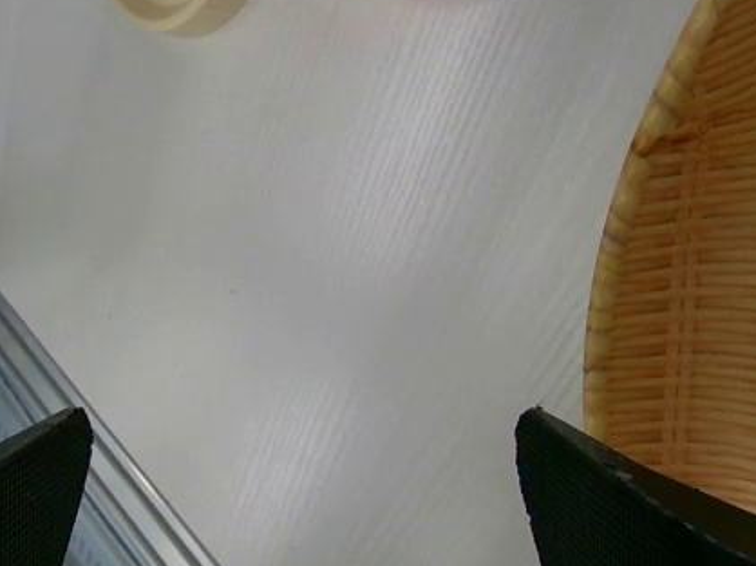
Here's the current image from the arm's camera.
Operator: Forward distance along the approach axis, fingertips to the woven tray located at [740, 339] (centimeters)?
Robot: 4.3
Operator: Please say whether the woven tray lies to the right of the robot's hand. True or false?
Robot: True
